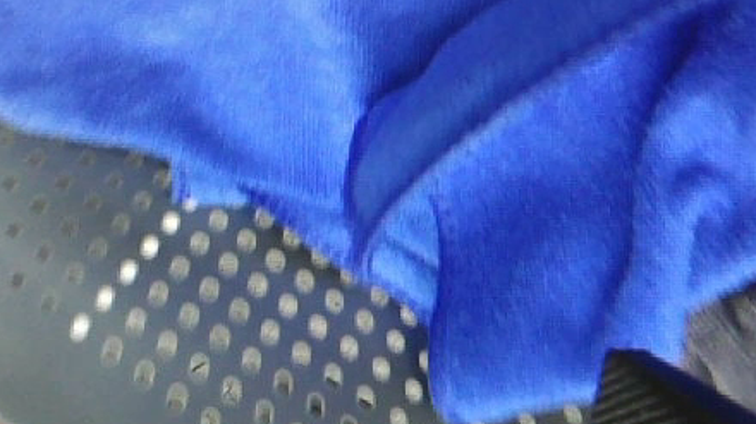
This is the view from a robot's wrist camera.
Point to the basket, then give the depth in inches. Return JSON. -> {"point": [279, 400], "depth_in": 8.6}
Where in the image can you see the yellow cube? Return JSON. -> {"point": null}
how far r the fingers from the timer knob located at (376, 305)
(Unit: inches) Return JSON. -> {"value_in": null}
